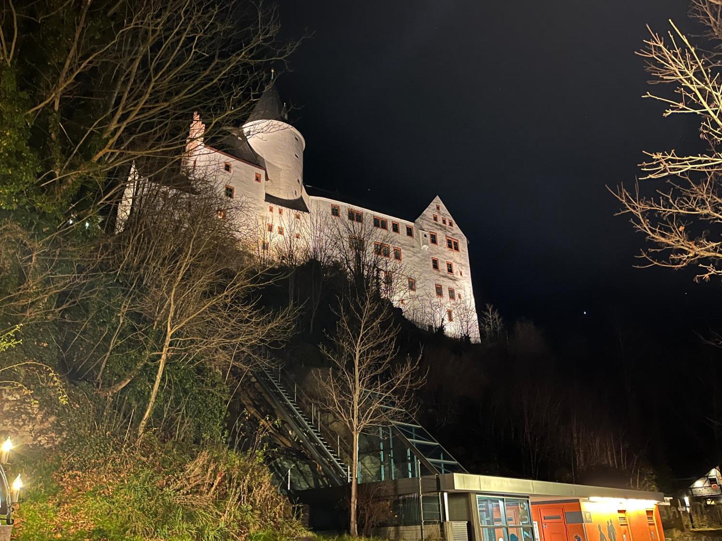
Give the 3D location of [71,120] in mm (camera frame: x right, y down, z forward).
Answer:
(-5408, -2810, 10383)

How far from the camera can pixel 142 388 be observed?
41.7 ft

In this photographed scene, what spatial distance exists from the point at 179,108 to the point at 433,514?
10.5m

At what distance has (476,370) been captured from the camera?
33781 millimetres

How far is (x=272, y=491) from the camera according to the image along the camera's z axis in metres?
11.4

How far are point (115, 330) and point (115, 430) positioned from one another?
2.63 metres

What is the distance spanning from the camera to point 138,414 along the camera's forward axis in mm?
12680

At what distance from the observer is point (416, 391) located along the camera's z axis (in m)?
29.0

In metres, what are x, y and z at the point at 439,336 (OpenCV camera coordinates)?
(5.64, 4.73, 39.88)

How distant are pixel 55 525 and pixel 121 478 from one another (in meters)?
1.40

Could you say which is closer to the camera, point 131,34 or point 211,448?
point 131,34

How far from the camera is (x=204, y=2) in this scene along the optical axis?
10008mm

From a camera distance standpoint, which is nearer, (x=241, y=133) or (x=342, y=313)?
(x=241, y=133)

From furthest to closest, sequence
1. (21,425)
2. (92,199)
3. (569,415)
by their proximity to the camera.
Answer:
(569,415) > (92,199) > (21,425)

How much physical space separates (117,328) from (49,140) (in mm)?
4761

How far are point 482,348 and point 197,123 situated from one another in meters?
34.6

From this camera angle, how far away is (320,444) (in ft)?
53.9

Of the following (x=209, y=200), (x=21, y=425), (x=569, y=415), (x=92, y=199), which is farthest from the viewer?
(x=569, y=415)

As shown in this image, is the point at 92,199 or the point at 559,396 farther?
the point at 559,396

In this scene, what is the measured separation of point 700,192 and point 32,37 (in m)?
11.1

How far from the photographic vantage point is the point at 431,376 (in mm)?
30906

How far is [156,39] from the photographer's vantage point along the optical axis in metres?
9.66

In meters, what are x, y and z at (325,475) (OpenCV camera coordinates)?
(-1.01, 5.75, 15.59)
